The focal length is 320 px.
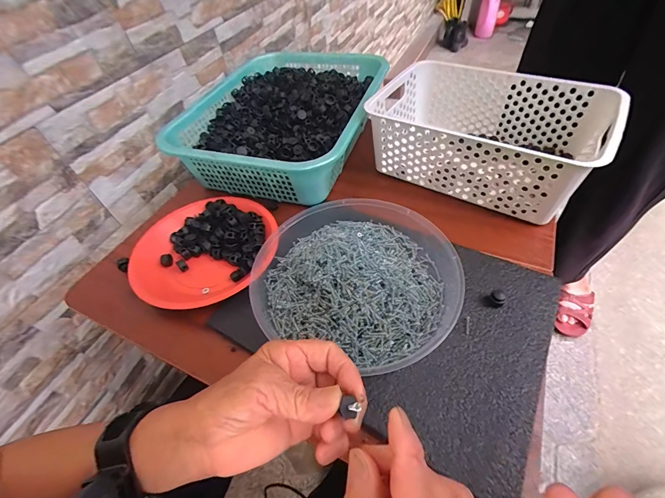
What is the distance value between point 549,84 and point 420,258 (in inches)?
13.42

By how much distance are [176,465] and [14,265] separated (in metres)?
0.44

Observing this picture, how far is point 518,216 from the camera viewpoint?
0.44 m

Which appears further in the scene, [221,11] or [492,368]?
[221,11]

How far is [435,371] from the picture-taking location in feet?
1.04

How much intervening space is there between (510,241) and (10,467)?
1.799ft

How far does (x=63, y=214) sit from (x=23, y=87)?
0.576ft

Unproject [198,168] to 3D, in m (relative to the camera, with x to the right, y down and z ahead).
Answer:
(-0.209, -0.125, 0.493)

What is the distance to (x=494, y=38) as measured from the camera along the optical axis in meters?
2.15

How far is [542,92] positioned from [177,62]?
25.06 inches

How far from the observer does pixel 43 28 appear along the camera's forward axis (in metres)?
0.40

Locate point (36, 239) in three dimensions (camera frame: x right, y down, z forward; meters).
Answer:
(-0.436, -0.014, 0.466)

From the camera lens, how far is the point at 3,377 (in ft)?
1.56

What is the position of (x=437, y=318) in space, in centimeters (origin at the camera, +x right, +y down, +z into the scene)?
(11.5, 7.6, 34.6)

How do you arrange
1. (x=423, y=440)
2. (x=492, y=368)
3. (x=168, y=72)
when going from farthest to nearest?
(x=168, y=72), (x=492, y=368), (x=423, y=440)

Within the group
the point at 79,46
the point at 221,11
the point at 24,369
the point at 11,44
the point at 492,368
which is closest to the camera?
the point at 492,368

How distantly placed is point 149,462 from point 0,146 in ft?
1.46

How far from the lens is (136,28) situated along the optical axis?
51.9 cm

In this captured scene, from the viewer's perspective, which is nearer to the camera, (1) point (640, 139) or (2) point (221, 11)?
(1) point (640, 139)

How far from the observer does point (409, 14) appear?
1.83 meters

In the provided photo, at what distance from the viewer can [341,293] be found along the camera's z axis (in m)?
0.34

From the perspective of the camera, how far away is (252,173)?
0.46m
